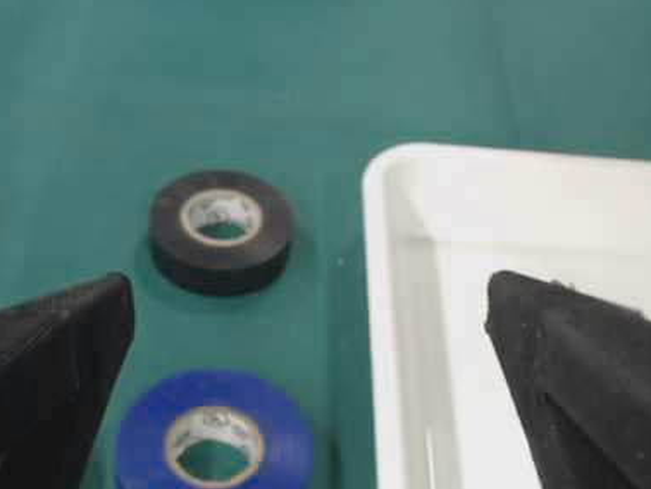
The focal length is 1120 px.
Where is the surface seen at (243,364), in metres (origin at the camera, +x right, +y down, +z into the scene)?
(-0.034, 0.050, 0.468)

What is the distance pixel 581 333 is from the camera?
11.7 centimetres

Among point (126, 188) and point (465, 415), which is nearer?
point (465, 415)

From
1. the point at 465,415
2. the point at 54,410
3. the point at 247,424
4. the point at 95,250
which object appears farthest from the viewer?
the point at 95,250

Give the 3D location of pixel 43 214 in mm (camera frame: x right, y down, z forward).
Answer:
(-130, -14, 516)

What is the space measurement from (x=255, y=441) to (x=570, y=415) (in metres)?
0.310

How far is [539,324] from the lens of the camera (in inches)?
5.16

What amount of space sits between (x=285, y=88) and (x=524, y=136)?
132 millimetres

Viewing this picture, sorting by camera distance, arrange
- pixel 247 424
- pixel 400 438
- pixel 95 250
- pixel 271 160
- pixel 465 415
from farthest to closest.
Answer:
pixel 271 160 > pixel 95 250 > pixel 465 415 > pixel 247 424 > pixel 400 438

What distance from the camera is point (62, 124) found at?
0.564 m

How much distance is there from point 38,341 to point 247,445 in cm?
31.9

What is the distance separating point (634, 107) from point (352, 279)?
0.750 feet

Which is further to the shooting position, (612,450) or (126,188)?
(126,188)

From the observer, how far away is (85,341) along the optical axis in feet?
0.440

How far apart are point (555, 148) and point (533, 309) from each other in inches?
18.93

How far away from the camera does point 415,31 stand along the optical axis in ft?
2.182

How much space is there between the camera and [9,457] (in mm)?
128

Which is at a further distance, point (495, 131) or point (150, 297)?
point (495, 131)

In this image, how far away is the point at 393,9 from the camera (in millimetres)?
679

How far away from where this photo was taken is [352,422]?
1.483 feet

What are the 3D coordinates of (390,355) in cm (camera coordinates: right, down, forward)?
(2.5, 4.2, 42.4)

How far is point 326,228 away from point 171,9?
195mm

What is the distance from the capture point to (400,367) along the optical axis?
0.424m
